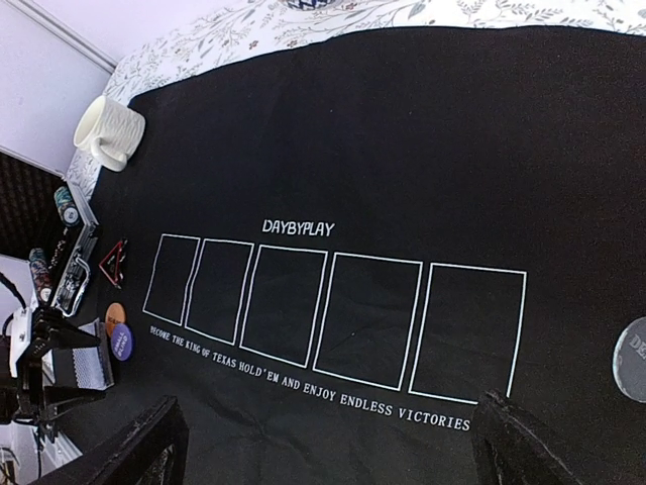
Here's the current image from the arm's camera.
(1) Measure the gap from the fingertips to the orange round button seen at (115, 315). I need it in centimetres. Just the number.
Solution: 40.0
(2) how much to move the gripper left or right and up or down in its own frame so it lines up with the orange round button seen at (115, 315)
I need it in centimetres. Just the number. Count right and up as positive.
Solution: [-27.2, -16.3]
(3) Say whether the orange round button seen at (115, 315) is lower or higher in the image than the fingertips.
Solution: higher
